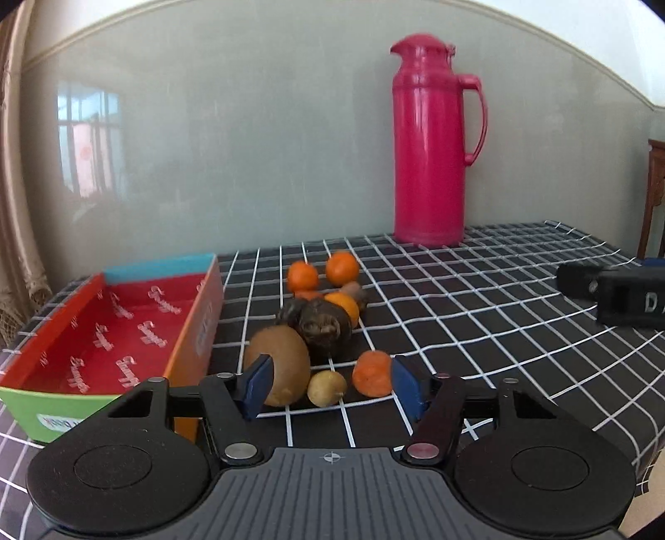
Q1. How much jaw opening does the small tan round fruit at (x=326, y=389) require?
A1. about 2.7 cm

Q2. Which is nearer in depth, the box at (x=135, y=323) or the kiwi at (x=280, y=342)?
A2. the kiwi

Q3. How far is the small tan round fruit at (x=326, y=389) from where the picture was taken?
A3. about 20.3 cm

